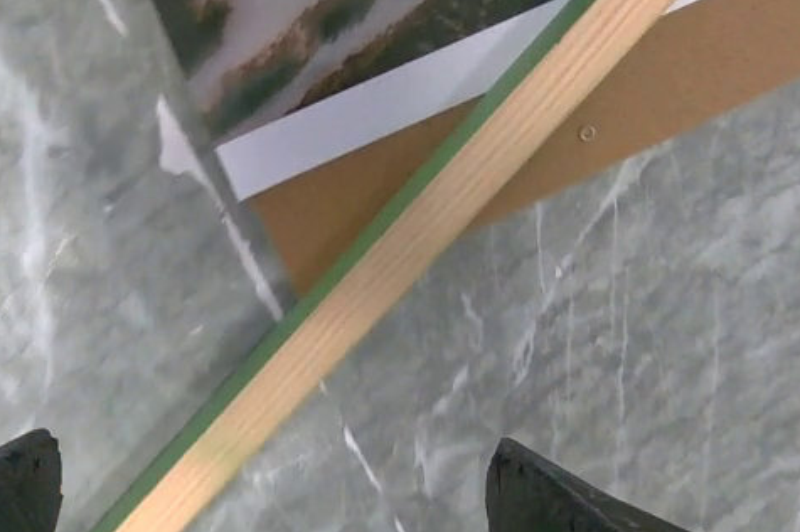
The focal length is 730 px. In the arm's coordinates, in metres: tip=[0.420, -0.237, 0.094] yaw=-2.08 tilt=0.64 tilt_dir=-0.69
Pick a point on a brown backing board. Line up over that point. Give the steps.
Brown backing board: pixel (743, 41)
Spot straight below the gripper: (254, 374)
Offset right in the picture ≈ 0.147 m
Offset up in the picture ≈ 0.094 m
Picture right, in the arm's axes = (cos(yaw), sin(yaw)) = (cos(-2.08), sin(-2.08)) = (-0.487, -0.873)
Picture up, in the arm's axes = (-sin(yaw), cos(yaw)) = (0.873, -0.487)
Move = offset right · picture right + offset up · picture up = 0.147 · (-0.487, -0.873) + 0.094 · (0.873, -0.487) = (0.010, -0.174) m
New position = tip + move = (0.420, -0.237) + (0.010, -0.174) = (0.430, -0.411) m
Distance to move = √(0.010² + (-0.174)²) = 0.174 m
Lined up before moving (within 0.02 m)? 0.174 ≥ 0.02, so no
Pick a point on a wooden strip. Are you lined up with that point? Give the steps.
Wooden strip: pixel (534, 74)
Spot straight below the gripper: (254, 374)
Offset right in the picture ≈ 0.073 m
Offset up in the picture ≈ 0.081 m
Picture right, in the arm's axes = (cos(yaw), sin(yaw)) = (cos(-2.08), sin(-2.08)) = (-0.487, -0.873)
Picture up, in the arm's axes = (-sin(yaw), cos(yaw)) = (0.873, -0.487)
Move = offset right · picture right + offset up · picture up = 0.073 · (-0.487, -0.873) + 0.081 · (0.873, -0.487) = (0.035, -0.103) m
New position = tip + move = (0.420, -0.237) + (0.035, -0.103) = (0.455, -0.340) m
Distance to move = √(0.035² + (-0.103)²) = 0.109 m
Lined up (within 0.02 m)? 0.109 ≥ 0.02, so no
